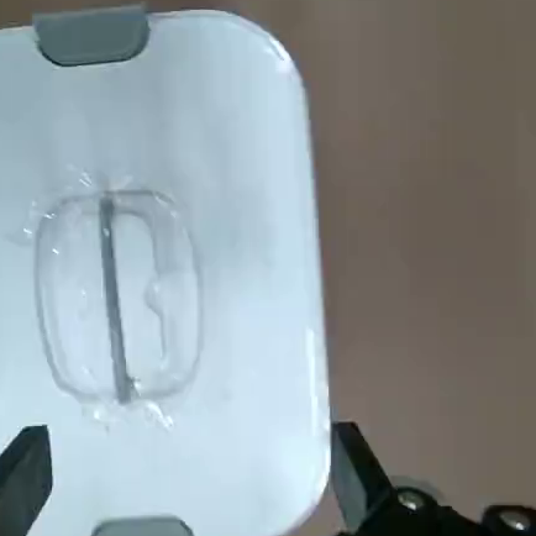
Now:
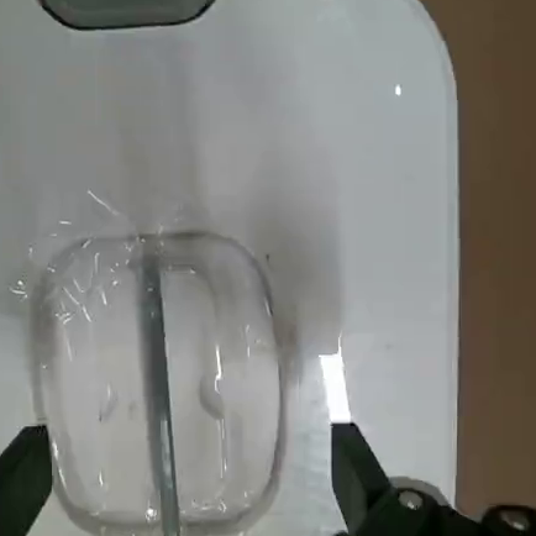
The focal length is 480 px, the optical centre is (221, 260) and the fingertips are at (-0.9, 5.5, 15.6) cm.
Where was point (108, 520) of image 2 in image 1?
[84, 392]
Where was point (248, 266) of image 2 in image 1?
[174, 213]
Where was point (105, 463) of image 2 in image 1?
[83, 349]
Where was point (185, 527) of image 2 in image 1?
[137, 395]
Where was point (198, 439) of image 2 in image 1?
[145, 329]
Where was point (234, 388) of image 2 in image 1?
[167, 296]
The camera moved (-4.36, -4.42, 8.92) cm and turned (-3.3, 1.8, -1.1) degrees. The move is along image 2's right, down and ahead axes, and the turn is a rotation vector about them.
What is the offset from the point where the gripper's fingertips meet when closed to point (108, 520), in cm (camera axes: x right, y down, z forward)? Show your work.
In image 1: (84, 392)
Lens distortion: small
With the camera's turn undone = (84, 392) rotated by (3.3, -1.8, 1.1) degrees = (67, 361)
Disparity in y = 361 - 520 = -159 px
Pixels from centre = 361 - 260 = 101 px
Depth = (focal length * move down - pixels from centre * move ahead) / disparity = (480 * (-4.42) - 101 * 8.92) / (-159) = (-2121.6 - 900.92) / (-159) = -3022.52 / (-159) = 19.0 cm
Right of the camera = (x - centre x) * depth / focal length = (108 - 221) * 19.0 / 480 = -4.5 cm
Down from the camera = (y - centre y) * depth / focal length = (520 - 260) * 19.0 / 480 = 10.3 cm
Offset = (right, down, depth) - fingertips = (-4.5, 10.3, 19.0) - (-0.9, 5.5, 15.6) = (-3.6, 4.8, 3.4) cm
Is that point where the fingertips would close? no
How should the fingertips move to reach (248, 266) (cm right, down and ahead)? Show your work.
In image 1: (174, 213)
Lens distortion: small
With the camera's turn undone = (174, 213) rotated by (3.3, -1.8, 1.1) degrees = (160, 184)
Disparity in x = 160 - 248 = -88 px
Pixels from centre = 160 - 221 = -61 px
Depth = (focal length * move right - pixels from centre * move ahead) / disparity = (480 * (-4.36) - (-61) * 8.92) / (-88) = (-2092.8 - (-544.12)) / (-88) = -1548.68 / (-88) = 17.6 cm
Right of the camera = (x - centre x) * depth / focal length = (248 - 221) * 17.6 / 480 = 1.0 cm
Down from the camera = (y - centre y) * depth / focal length = (266 - 260) * 17.6 / 480 = 0.2 cm
Offset = (right, down, depth) - fingertips = (1.0, 0.2, 17.6) - (-0.9, 5.5, 15.6) = (1.9, -5.3, 2.0) cm
Is that point where the fingertips would close? no
